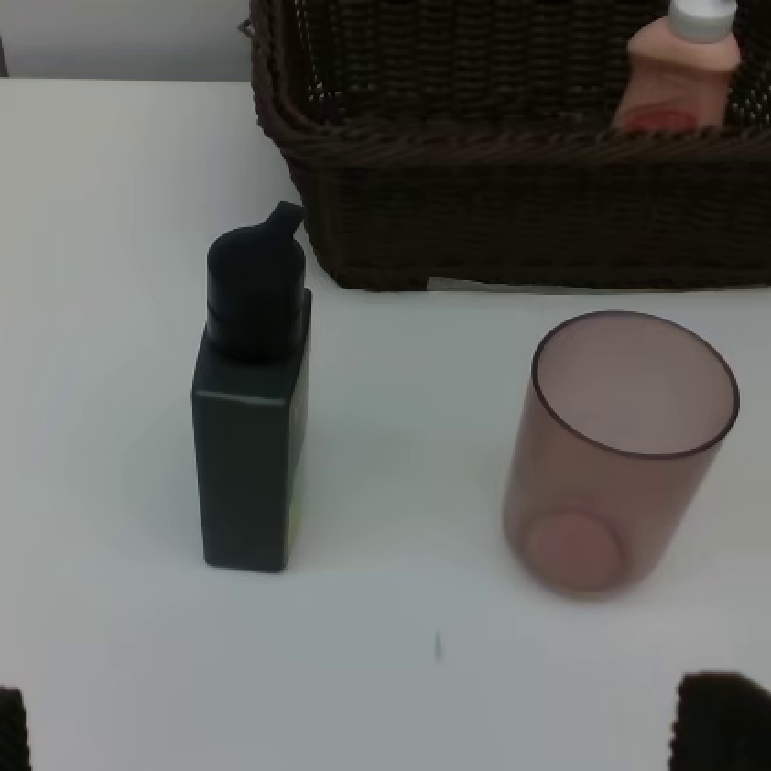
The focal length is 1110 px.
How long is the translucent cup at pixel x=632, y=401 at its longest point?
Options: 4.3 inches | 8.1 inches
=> 4.3 inches
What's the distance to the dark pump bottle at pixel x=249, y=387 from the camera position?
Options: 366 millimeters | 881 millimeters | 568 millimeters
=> 366 millimeters
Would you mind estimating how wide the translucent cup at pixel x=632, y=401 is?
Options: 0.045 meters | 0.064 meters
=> 0.064 meters
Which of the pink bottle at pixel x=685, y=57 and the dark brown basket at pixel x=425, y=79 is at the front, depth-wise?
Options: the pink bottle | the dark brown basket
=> the pink bottle
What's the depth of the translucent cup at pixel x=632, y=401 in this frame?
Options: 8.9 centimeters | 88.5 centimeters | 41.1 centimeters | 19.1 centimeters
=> 41.1 centimeters
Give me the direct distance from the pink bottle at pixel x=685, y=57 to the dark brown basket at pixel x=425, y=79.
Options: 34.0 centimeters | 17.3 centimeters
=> 17.3 centimeters
